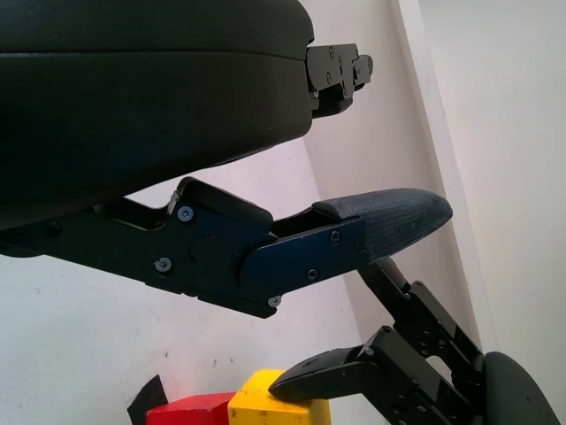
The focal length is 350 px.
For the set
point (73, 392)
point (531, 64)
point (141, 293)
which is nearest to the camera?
point (73, 392)

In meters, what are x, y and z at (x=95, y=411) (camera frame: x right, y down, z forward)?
(-0.093, 0.101, 0.172)

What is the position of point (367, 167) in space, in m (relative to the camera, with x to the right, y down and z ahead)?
(0.146, -0.071, 0.597)

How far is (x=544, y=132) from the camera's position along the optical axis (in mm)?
551

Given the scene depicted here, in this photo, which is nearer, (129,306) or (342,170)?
(129,306)

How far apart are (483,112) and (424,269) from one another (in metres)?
0.28

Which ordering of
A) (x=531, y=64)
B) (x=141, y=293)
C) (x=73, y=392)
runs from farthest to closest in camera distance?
1. (x=531, y=64)
2. (x=141, y=293)
3. (x=73, y=392)

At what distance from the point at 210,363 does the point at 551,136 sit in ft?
2.00

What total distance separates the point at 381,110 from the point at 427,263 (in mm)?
271

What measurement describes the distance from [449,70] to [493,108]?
0.10 m

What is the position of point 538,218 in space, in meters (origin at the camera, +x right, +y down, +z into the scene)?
(0.432, 0.015, 0.581)

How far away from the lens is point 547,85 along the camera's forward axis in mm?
537

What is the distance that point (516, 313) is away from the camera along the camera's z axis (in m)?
0.62

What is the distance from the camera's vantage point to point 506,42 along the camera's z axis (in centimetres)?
54.0

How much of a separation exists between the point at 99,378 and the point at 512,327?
700 mm

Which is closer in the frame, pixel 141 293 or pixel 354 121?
pixel 141 293

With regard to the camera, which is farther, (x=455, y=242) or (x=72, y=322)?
(x=455, y=242)

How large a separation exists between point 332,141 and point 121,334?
19.05 inches

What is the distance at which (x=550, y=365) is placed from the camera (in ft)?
2.06

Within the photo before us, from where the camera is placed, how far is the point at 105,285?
193 mm

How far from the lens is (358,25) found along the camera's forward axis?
54.3 centimetres

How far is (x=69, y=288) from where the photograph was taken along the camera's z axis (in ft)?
0.57

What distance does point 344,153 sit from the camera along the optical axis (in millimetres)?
602
